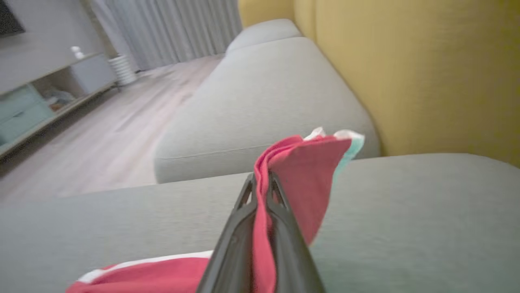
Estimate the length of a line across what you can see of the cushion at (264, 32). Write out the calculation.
Real size ≈ 52.3 cm
Opposite edges: (233, 40), (295, 26)
Size in pixels = √((295 - 233)² + (40 - 26)²) = 64 px
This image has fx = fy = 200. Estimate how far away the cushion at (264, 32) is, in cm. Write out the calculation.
Distance = focal length · real size / size in pixels = 200 · 52.3 / 64 = 163.4 cm
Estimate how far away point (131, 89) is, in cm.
255.3
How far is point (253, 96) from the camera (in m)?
0.572
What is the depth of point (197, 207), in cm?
28.3
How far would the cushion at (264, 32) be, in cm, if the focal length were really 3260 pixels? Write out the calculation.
Distance = focal length · real size / size in pixels = 3260 · 52.3 / 64 = 2664.0 cm
